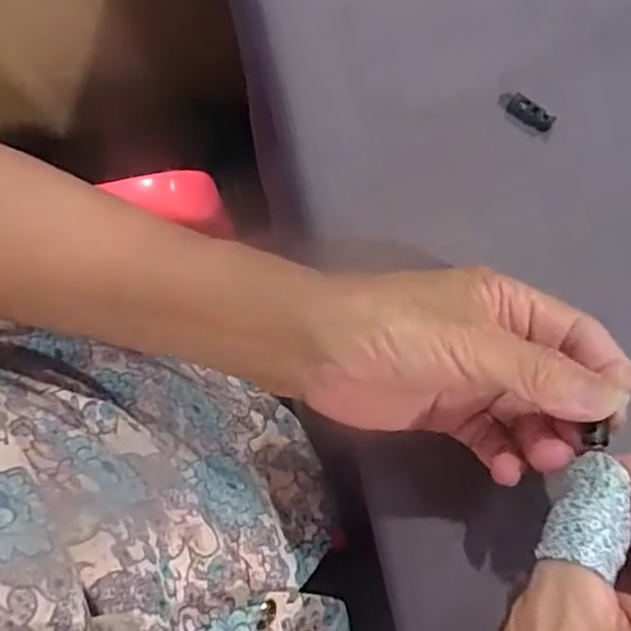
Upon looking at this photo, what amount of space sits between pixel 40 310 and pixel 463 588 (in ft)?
0.734

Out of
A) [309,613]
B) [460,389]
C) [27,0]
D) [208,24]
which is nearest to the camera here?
[460,389]

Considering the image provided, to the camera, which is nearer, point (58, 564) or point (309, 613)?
point (58, 564)

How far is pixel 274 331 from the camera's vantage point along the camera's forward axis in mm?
254

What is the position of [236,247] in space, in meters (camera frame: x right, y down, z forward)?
(-0.032, -0.027, 0.271)

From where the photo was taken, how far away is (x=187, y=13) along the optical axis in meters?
0.659

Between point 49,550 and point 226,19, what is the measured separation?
59.2cm

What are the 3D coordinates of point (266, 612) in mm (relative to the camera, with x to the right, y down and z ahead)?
(-21, 130, 291)

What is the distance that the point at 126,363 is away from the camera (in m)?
0.353

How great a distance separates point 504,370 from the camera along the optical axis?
243 mm

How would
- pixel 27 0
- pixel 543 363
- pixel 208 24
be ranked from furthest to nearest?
pixel 208 24 > pixel 27 0 > pixel 543 363

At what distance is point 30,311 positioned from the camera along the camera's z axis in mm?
296

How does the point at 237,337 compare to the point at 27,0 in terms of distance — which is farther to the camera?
the point at 27,0

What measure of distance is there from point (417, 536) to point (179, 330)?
0.141 meters

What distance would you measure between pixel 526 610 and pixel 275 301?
136 mm

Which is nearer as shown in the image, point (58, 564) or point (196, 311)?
point (58, 564)

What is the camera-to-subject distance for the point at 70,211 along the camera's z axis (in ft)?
0.925

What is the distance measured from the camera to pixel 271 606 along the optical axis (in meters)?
0.293

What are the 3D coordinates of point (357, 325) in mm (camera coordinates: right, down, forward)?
(15, 4, 241)

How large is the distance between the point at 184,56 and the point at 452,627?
623mm

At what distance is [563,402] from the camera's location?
23.8 cm

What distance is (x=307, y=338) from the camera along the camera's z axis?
0.249 metres

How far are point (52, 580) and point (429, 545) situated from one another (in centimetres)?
16.4
